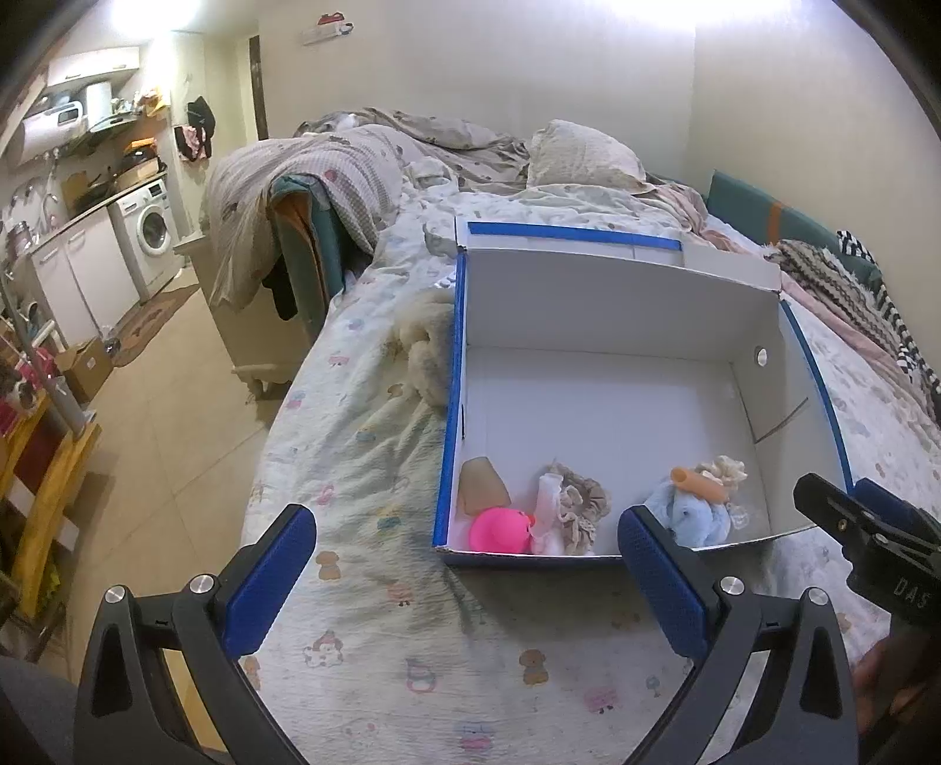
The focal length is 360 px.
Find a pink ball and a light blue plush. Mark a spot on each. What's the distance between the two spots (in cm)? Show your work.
Pink ball: pixel (499, 531), depth: about 24.6 cm
Light blue plush: pixel (694, 520), depth: about 20.8 cm
Gap in the image plane: about 13.7 cm
Depth gap = 24.6 - 20.8 = 3.8 cm
Total distance = sqrt(gap in the image plane^2 + depth gap^2) = sqrt(13.7^2 + 3.8^2) = 14.2 cm
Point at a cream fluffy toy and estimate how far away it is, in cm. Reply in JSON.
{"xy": [426, 348], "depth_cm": 35.2}
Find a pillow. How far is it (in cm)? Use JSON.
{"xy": [580, 156], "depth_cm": 96.6}
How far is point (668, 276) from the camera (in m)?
0.272
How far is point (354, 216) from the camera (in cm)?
51.6
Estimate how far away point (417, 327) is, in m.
0.365
